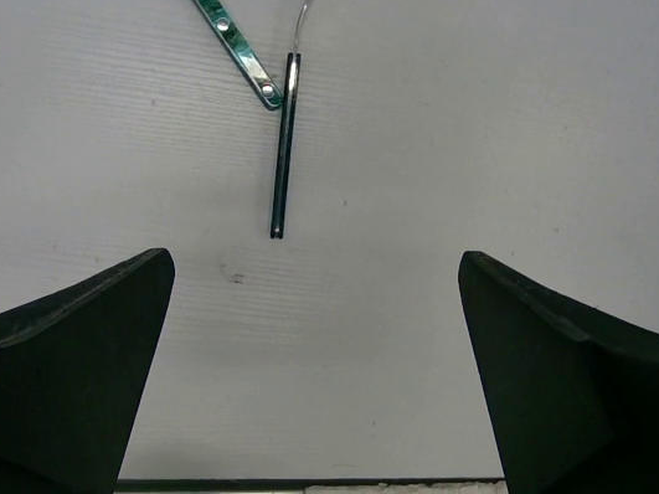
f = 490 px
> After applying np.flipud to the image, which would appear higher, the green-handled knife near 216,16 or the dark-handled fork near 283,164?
The dark-handled fork
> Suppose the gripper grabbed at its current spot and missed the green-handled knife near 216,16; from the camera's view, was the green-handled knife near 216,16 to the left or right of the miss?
Left
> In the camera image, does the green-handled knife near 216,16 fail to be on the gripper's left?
No
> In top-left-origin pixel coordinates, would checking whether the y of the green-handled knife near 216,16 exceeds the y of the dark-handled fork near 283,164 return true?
No
